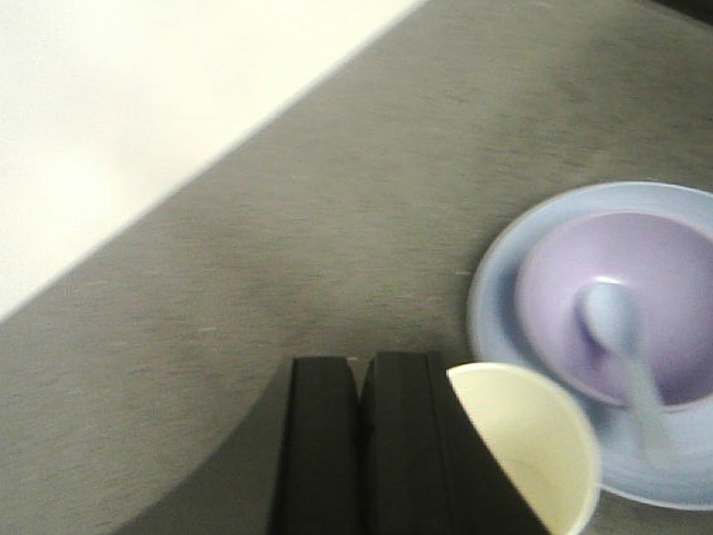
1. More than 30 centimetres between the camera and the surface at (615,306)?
Yes.
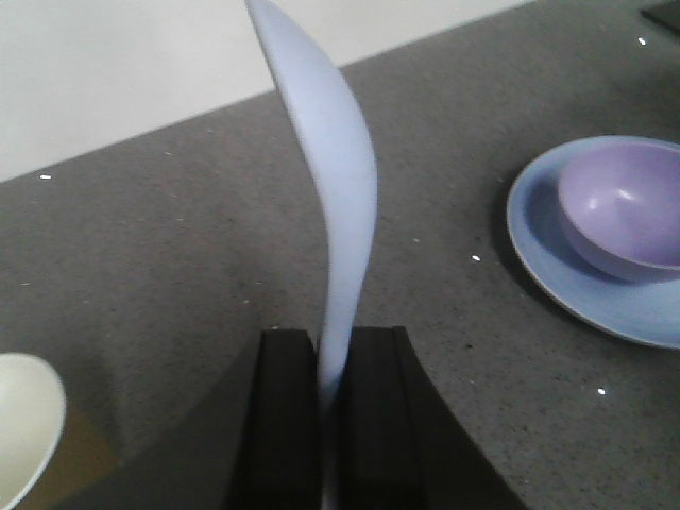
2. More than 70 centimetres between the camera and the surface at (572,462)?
No.
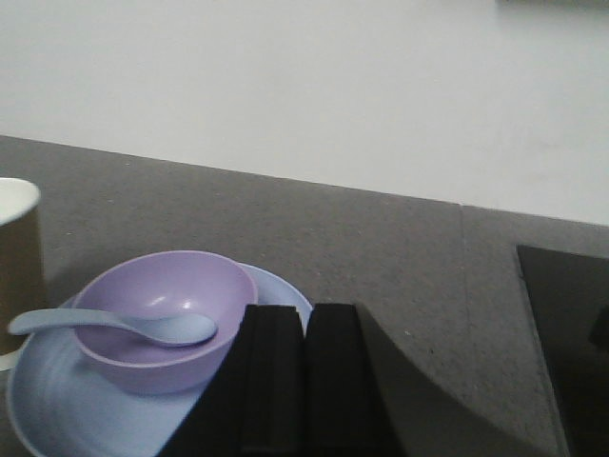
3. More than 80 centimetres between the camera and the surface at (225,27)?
No.
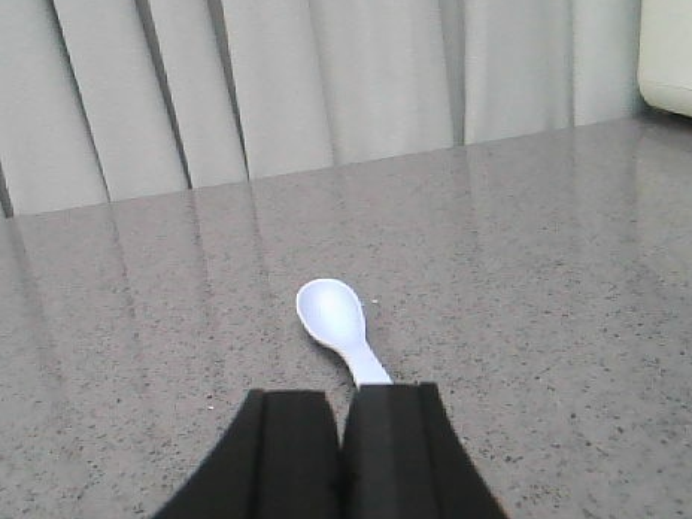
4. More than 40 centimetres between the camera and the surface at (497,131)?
Yes.
